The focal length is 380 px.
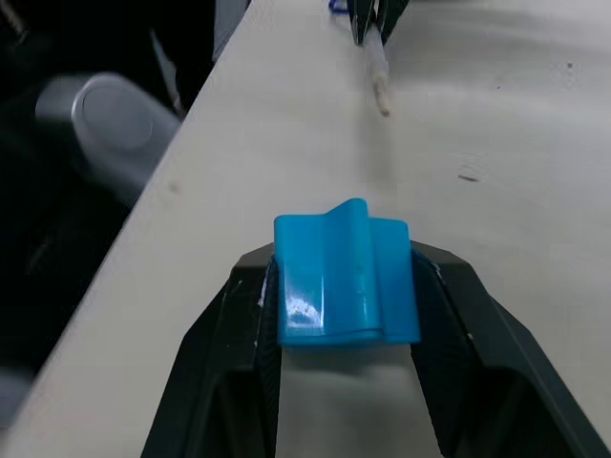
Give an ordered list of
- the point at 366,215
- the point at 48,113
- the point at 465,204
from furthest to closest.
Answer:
the point at 48,113 > the point at 465,204 > the point at 366,215

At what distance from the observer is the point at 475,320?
63mm

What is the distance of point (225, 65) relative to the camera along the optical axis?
0.503ft

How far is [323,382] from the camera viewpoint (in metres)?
0.091

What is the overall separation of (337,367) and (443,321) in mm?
35

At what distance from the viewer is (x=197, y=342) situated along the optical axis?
2.51 inches

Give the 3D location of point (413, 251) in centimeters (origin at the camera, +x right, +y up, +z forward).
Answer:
(2.4, -0.6, 8.3)

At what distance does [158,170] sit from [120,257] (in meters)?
0.032

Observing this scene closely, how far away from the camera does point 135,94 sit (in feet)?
1.014

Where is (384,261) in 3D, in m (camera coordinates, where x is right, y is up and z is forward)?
(0.018, -0.008, 0.083)

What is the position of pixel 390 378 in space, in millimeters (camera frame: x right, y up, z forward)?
(21, -37, 90)

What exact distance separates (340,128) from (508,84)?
0.238ft

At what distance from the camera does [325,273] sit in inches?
3.28

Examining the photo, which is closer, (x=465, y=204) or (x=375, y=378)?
(x=375, y=378)

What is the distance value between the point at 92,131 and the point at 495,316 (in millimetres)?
306

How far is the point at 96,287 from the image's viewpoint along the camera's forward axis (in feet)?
0.330

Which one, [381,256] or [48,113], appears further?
[48,113]

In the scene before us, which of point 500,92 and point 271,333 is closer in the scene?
point 271,333

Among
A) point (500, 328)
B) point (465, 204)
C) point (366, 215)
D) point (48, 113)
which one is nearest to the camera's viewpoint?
point (500, 328)

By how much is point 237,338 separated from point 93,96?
29.6 centimetres

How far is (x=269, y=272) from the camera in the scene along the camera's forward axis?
0.080 metres

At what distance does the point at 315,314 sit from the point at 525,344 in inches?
1.52

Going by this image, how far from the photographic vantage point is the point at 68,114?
0.277 metres
